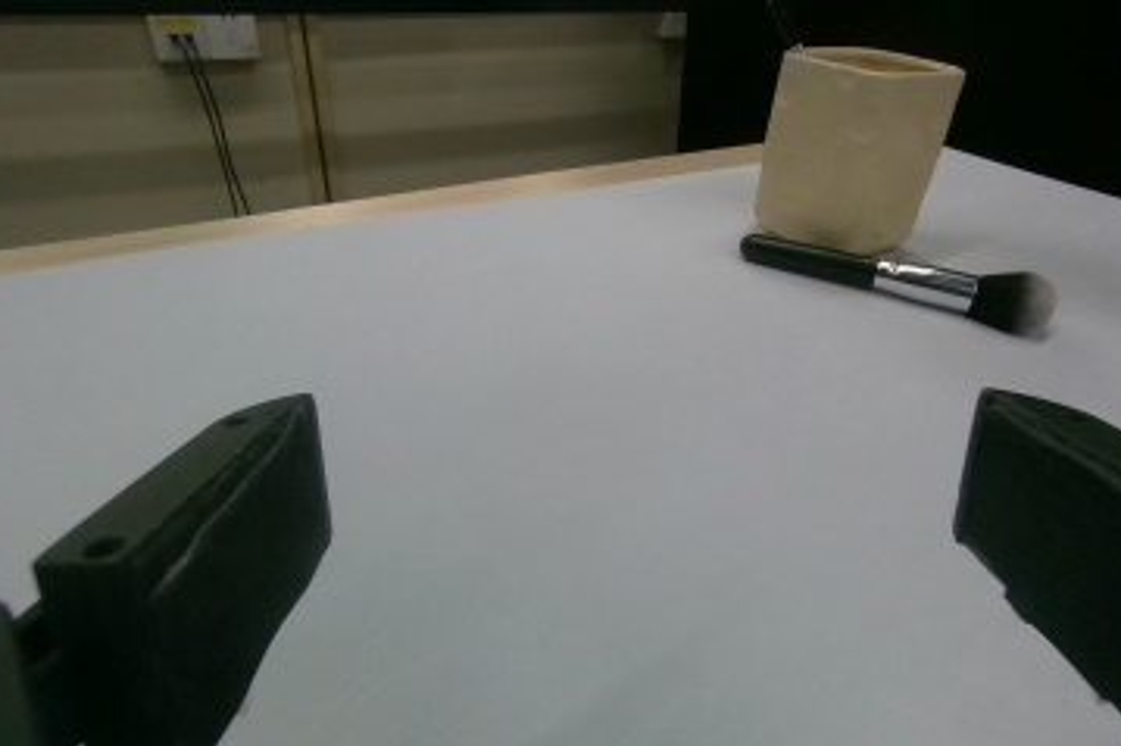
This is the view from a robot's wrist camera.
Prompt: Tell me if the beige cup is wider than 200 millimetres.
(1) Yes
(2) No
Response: (2)

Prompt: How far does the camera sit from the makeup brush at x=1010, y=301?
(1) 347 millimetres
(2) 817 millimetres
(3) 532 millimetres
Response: (1)

